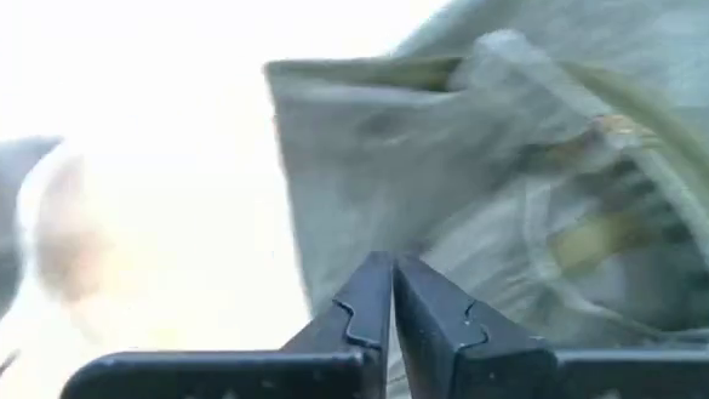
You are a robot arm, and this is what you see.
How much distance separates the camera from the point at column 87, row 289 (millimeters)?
I'd say 241 millimeters.
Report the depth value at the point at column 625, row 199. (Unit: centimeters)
Depth: 13.1 centimeters.
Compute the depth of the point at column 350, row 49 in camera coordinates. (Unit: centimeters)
I'd estimate 16.6 centimeters.
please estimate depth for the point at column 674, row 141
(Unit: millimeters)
Roughly 126 millimeters from the viewpoint.
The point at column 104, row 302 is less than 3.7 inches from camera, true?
Nope.
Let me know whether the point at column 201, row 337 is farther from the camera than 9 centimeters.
Yep.
